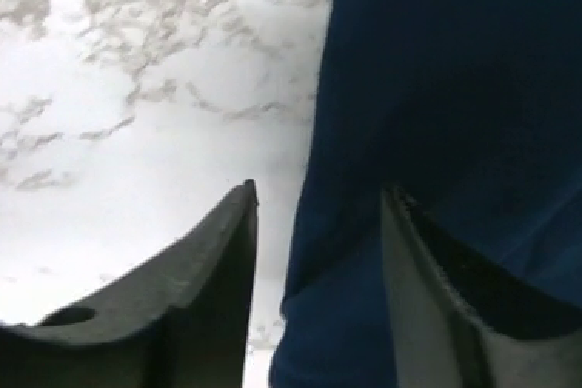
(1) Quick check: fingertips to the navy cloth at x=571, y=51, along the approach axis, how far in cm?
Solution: approx. 1.6 cm
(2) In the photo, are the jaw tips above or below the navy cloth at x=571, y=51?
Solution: below
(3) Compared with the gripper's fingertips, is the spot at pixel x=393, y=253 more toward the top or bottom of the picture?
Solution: bottom
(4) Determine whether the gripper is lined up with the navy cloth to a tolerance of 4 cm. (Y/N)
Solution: N
